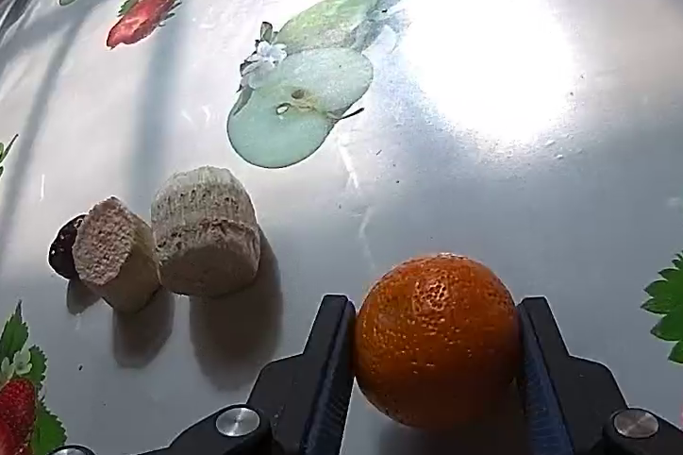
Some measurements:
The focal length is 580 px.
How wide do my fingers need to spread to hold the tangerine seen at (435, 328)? About 3.2 cm
